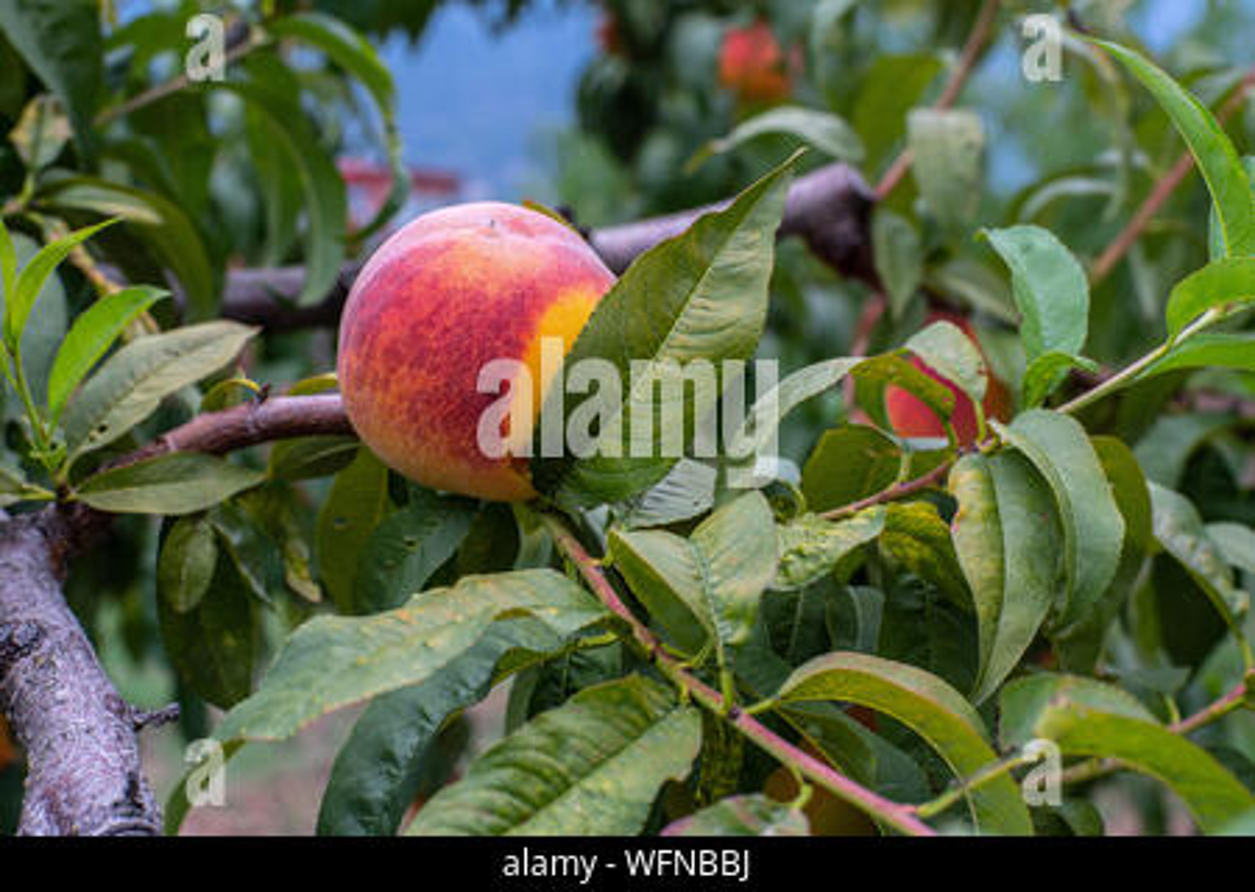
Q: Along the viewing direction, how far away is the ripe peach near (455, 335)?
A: approximately 19.7 in
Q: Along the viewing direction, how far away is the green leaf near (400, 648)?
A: approximately 16.5 in
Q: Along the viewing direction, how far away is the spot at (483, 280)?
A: approximately 19.8 in
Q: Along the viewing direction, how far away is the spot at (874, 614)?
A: approximately 21.1 in
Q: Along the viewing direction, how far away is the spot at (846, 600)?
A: approximately 21.2 in
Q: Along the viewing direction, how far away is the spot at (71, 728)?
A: approximately 17.7 in
